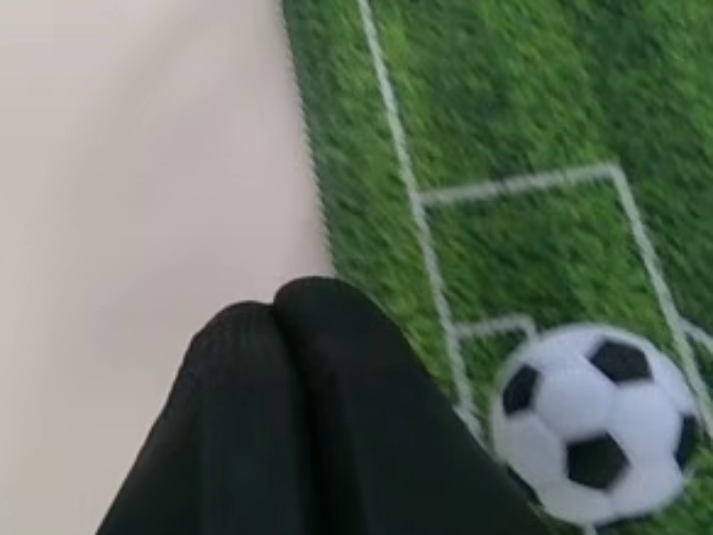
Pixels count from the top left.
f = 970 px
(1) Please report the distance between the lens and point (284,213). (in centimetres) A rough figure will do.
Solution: 14 cm
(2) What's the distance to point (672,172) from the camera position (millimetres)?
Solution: 143 mm
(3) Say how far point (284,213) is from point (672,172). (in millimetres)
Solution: 55 mm
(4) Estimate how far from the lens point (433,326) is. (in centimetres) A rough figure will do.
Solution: 13 cm
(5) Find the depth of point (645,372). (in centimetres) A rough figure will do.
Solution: 12 cm
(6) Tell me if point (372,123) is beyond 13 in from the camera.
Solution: no
